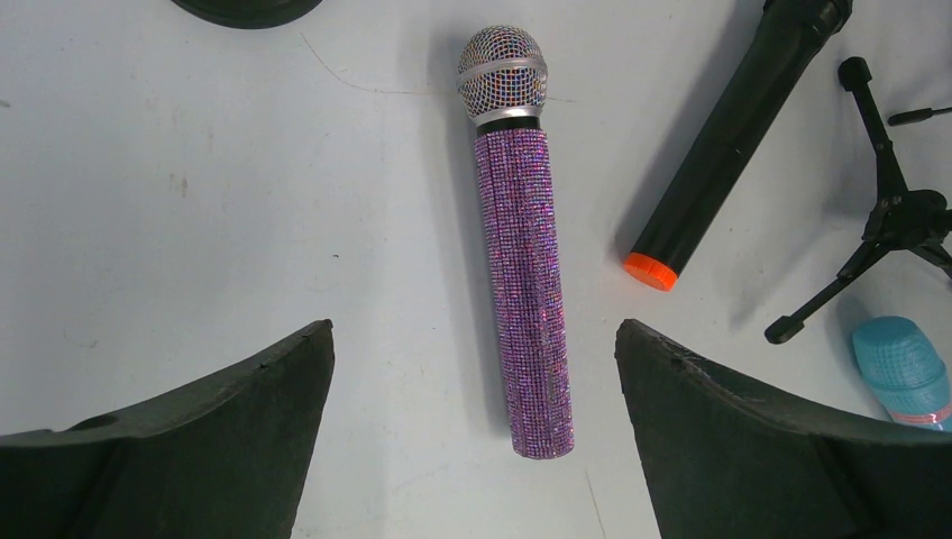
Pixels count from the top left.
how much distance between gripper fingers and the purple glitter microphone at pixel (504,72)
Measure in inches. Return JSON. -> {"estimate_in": 6.2}
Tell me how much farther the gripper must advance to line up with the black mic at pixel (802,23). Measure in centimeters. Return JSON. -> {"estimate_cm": 22.6}
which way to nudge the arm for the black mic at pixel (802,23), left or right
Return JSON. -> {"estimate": "right"}
